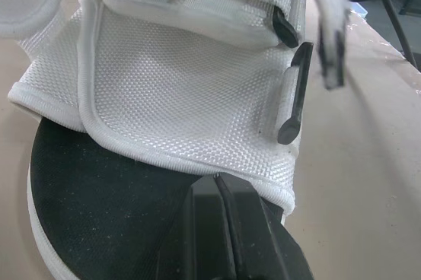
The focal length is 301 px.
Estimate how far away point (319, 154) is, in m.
0.156
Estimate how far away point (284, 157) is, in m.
0.105
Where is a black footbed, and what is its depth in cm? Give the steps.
Location: (90, 212)
Opposite edges: (74, 274), (119, 155)
Span in the image = sqrt((119 - 74)**2 + (274 - 155)**2) = 127 px
Real span ~ 4.2 cm
Distance from the camera = focal length * real span / span in the image = 301 * 4.2 / 127 = 10.0 cm
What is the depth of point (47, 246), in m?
0.096
